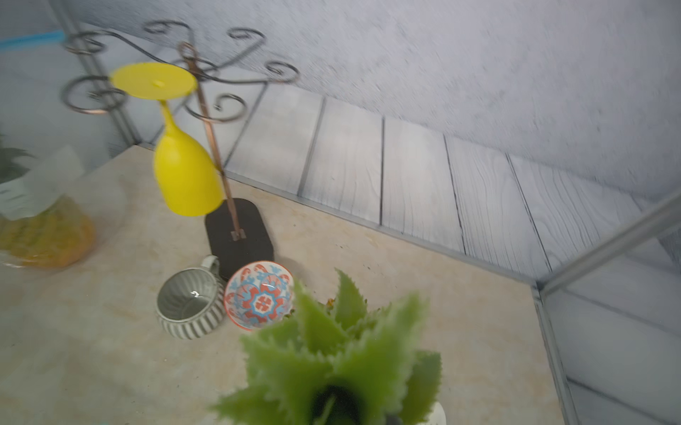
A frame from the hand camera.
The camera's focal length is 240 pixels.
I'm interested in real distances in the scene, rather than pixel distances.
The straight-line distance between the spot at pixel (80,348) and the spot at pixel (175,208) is 25.7 cm.
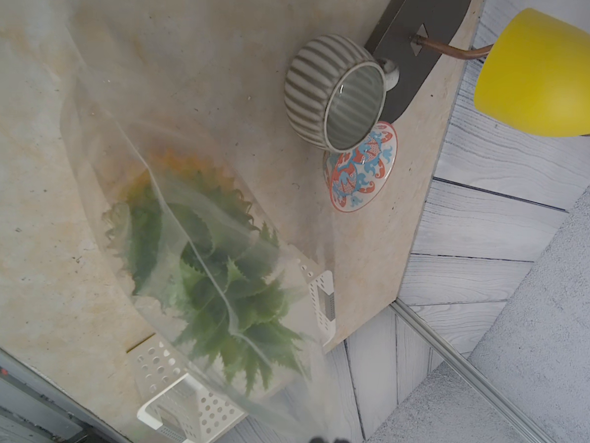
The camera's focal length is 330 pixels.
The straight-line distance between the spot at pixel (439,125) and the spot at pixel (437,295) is 45.8 cm.
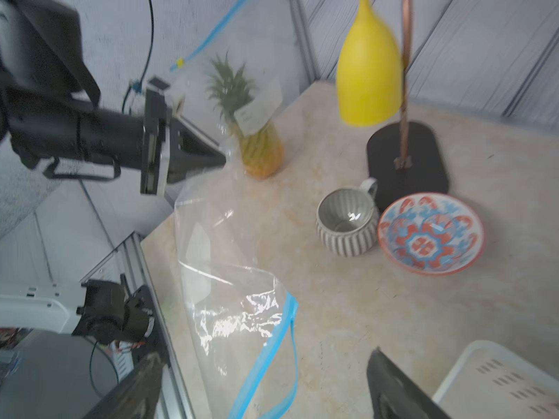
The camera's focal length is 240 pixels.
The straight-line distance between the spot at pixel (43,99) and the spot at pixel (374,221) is 39.9 cm.
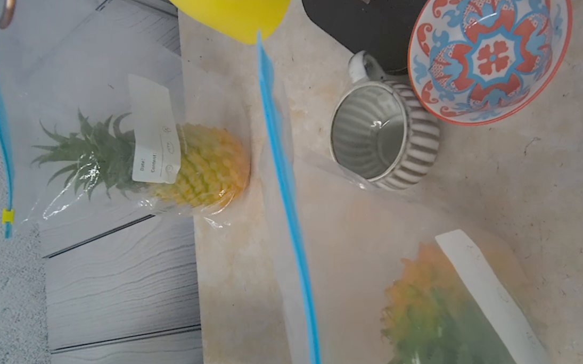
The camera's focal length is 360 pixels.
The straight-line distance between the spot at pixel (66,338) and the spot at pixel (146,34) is 48.3 cm.
